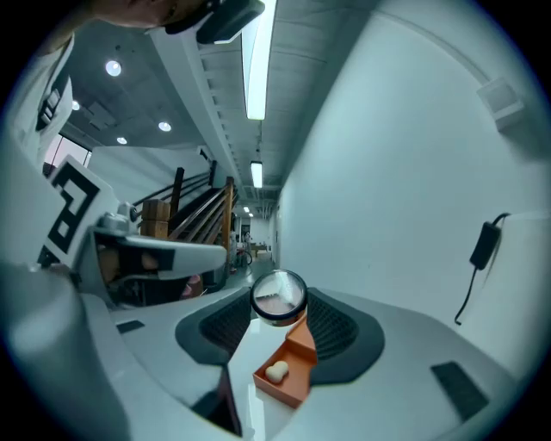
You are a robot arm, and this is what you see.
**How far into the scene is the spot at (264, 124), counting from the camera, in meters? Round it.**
roughly 1.54 meters

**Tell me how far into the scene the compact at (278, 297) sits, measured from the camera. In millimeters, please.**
roughly 102 millimeters

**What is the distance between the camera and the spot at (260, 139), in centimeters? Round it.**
roughly 187 centimeters

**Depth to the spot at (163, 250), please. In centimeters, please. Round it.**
roughly 8 centimeters

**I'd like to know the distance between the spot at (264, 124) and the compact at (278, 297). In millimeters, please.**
roughly 2044 millimeters

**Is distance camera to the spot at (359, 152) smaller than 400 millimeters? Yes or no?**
no

